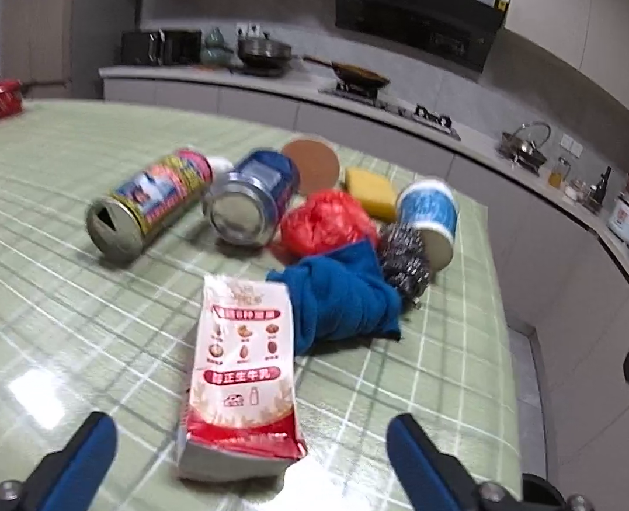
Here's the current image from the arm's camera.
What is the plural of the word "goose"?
The plural of "goose" is "geese".

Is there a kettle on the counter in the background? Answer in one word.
Yes

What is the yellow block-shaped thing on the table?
It looks like a yellow sponge.

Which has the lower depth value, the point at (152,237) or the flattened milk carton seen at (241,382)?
flattened milk carton seen at (241,382)

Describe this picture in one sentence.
A gripper reaches toward a group of used packaging and cleaning items on a green checkered table, with a grey kitchen counter and stove behind it.

